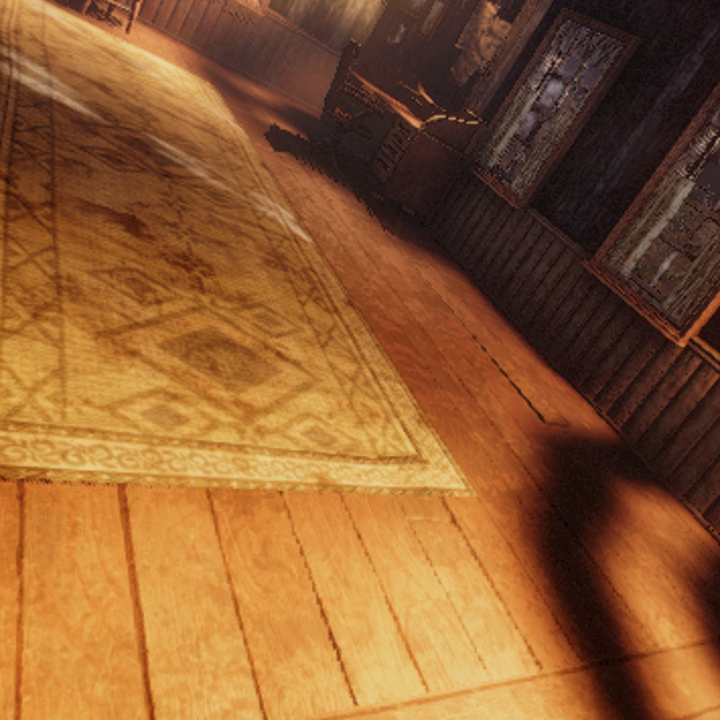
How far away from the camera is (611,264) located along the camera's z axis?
4626 mm

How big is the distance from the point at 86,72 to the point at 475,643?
447 cm

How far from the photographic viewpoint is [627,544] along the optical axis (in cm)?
315

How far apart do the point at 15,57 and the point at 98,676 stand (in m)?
3.96

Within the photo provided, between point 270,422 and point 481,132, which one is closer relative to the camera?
point 270,422

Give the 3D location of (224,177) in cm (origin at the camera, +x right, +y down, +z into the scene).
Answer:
(-86, -122, 431)

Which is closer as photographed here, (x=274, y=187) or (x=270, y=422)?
(x=270, y=422)

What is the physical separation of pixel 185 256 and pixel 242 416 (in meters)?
1.09

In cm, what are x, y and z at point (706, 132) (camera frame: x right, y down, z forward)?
(247, -162, 418)

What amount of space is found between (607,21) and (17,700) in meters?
5.88

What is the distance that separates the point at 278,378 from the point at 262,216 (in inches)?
67.8

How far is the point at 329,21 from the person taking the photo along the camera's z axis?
8.16 m

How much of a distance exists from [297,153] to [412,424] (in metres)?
4.10

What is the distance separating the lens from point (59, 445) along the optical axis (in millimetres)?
1895

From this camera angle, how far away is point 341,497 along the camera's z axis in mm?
2353

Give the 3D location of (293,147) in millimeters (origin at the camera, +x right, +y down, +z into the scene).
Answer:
(-632, -2126, 6365)

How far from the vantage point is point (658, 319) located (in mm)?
4225

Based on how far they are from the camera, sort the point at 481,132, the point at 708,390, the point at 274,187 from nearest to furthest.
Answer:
the point at 708,390 → the point at 274,187 → the point at 481,132

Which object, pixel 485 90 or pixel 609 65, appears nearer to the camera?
pixel 609 65

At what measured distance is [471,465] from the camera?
3.00 m

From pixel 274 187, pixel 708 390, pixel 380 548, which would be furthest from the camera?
pixel 274 187

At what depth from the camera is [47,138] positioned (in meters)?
3.40

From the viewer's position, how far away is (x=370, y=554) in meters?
2.19
